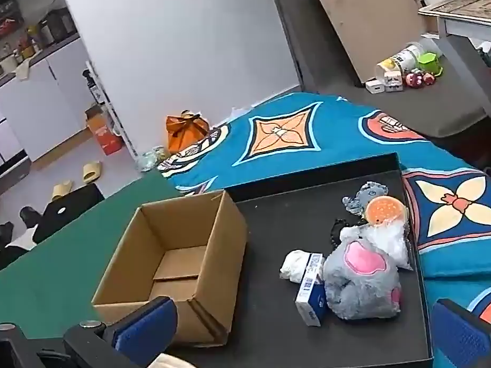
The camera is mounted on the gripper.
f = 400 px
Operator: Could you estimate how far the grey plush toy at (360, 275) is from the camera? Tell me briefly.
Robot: Looking through the camera, the grey plush toy at (360, 275) is about 15.1in away.
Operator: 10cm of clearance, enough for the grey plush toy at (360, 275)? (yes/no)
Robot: Yes.
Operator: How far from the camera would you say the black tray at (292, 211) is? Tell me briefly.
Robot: From the viewpoint of this photo, the black tray at (292, 211) is 23.3in away.
